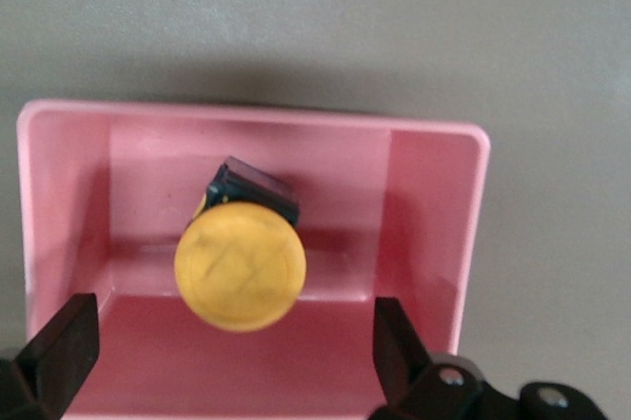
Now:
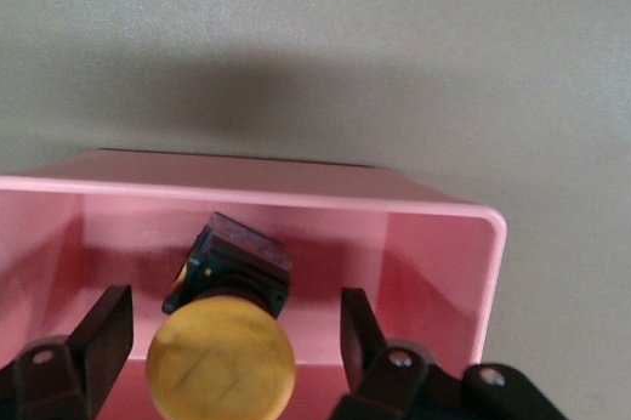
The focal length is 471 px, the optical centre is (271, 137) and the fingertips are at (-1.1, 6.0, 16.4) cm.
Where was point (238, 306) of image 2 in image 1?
[254, 209]
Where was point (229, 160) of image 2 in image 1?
[240, 106]
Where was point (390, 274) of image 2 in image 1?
[389, 213]
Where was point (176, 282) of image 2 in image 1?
[197, 208]
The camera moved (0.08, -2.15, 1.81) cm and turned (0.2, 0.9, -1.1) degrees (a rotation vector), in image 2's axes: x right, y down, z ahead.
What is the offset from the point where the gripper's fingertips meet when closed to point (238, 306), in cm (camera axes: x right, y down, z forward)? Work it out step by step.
Match in image 1: (254, 209)
Lens distortion: small
Corrected for the turn = (254, 209) rotated by (-0.2, -0.9, 1.1) degrees = (245, 210)
Shift in y = 210 - 306 = -96 px
Pixels from centre = 210 - 137 = 73 px
Depth = (focal length · move down - pixels from centre · move ahead) / shift = (471 · (-2.15) - 73 · 1.81) / (-96) = (-1012.65 - 132.13) / (-96) = -1144.78 / (-96) = 11.9 cm
Right of the camera = (x - centre x) · depth / focal length = (238 - 271) · 11.9 / 471 = -0.8 cm
Down from the camera = (y - centre y) · depth / focal length = (306 - 137) · 11.9 / 471 = 4.3 cm
From the fingertips = (right, down, depth) - fingertips = (-0.8, 4.3, 11.9) - (-1.1, 6.0, 16.4) = (0.3, -1.7, -4.5) cm
Between the fingers? no
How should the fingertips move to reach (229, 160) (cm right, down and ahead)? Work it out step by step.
Match in image 1: (240, 106)
Lens distortion: small
Corrected for the turn = (240, 106) rotated by (-0.2, -0.9, 1.1) degrees = (233, 107)
Shift in y = 107 - 160 = -53 px
Pixels from centre = 107 - 137 = -30 px
Depth = (focal length · move down - pixels from centre · move ahead) / shift = (471 · (-2.15) - (-30) · 1.81) / (-53) = (-1012.65 - (-54.3)) / (-53) = -958.35 / (-53) = 18.1 cm
Right of the camera = (x - centre x) · depth / focal length = (229 - 271) · 18.1 / 471 = -1.6 cm
Down from the camera = (y - centre y) · depth / focal length = (160 - 137) · 18.1 / 471 = 0.9 cm
From the fingertips = (right, down, depth) - fingertips = (-1.6, 0.9, 18.1) - (-1.1, 6.0, 16.4) = (-0.5, -5.1, 1.7) cm
Between the fingers? no
